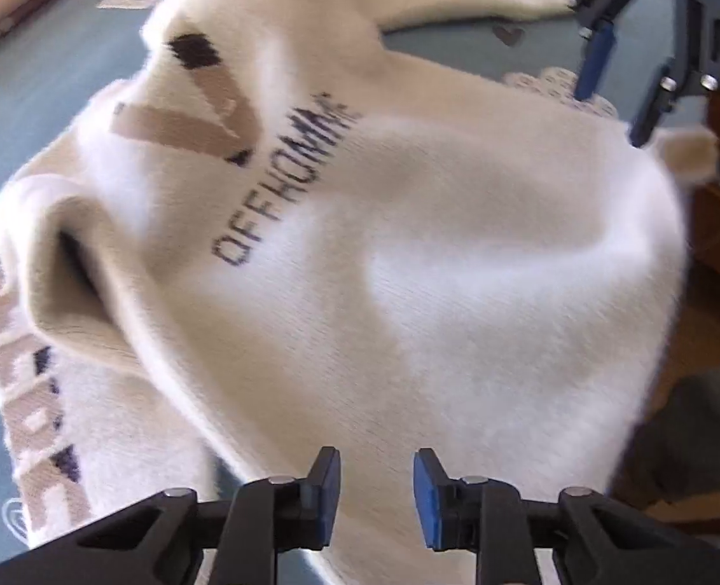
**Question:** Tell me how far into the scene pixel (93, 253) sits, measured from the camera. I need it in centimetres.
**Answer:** The camera is 23.2 centimetres from pixel (93, 253).

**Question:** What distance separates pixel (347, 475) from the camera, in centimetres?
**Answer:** It's roughly 22.9 centimetres from the lens.

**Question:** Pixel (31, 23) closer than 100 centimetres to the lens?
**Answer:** yes

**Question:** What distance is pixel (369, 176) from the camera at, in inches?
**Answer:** 12.4 inches or so.

